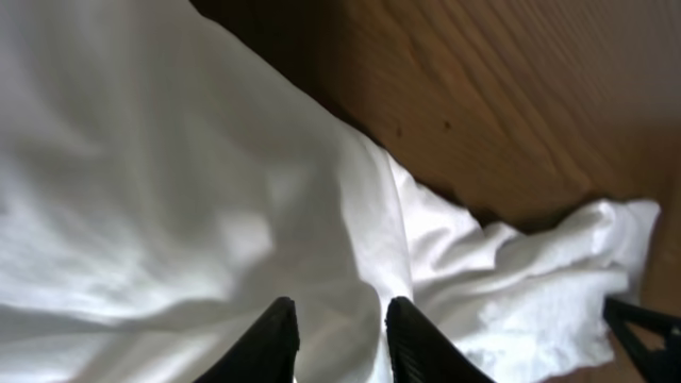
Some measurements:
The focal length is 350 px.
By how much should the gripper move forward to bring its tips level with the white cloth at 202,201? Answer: 4.9 cm
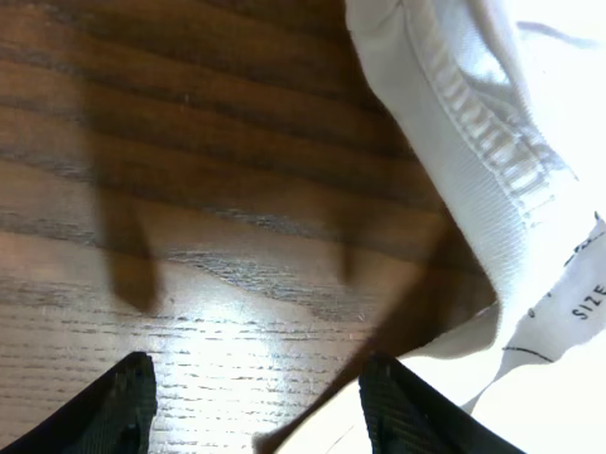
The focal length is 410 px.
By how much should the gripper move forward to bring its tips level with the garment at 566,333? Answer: 2.1 cm
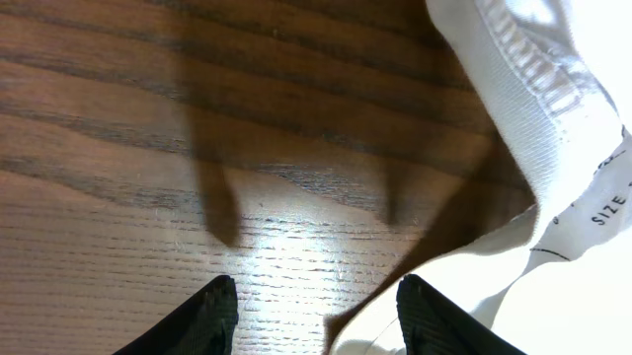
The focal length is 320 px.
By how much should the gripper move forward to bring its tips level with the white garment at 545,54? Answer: 1.8 cm
